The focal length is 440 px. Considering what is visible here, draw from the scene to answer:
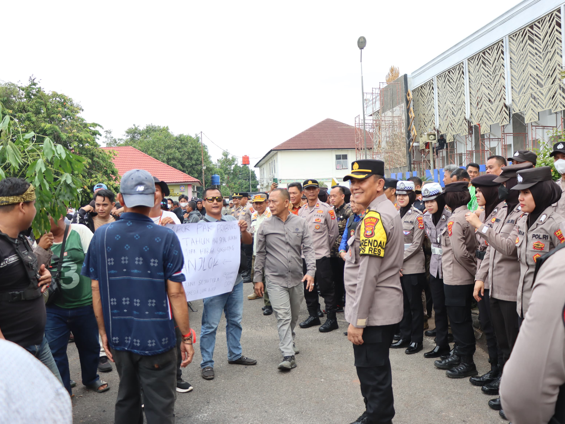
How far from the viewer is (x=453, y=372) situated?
4.86 meters

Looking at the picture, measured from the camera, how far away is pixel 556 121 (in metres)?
15.0

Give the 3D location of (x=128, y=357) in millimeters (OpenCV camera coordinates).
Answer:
(-1074, 1014, 3062)

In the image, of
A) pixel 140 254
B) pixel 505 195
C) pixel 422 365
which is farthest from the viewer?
pixel 422 365

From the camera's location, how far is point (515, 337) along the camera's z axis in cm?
394

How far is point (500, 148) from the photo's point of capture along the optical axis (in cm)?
1800

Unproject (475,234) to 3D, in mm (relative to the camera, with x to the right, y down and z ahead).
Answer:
(2257, 268, 5087)

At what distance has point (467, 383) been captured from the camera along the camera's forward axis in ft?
15.4

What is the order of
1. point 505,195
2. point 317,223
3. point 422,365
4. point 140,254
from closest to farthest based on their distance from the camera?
point 140,254, point 505,195, point 422,365, point 317,223

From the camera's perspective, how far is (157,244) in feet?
9.94

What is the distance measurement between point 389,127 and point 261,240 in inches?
913

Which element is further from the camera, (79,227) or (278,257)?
(278,257)

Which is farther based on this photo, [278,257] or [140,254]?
[278,257]

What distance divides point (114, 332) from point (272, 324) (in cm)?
456

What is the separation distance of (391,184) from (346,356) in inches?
101

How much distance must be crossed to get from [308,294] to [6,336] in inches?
193

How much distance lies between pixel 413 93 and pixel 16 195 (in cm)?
2397

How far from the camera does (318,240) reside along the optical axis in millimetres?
7478

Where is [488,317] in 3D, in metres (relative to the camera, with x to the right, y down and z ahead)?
(2.20, 1.13, 4.65)

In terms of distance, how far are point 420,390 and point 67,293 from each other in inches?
151

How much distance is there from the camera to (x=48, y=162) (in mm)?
3396

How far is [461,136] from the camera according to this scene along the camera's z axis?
20683mm

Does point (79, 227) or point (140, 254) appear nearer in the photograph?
point (140, 254)
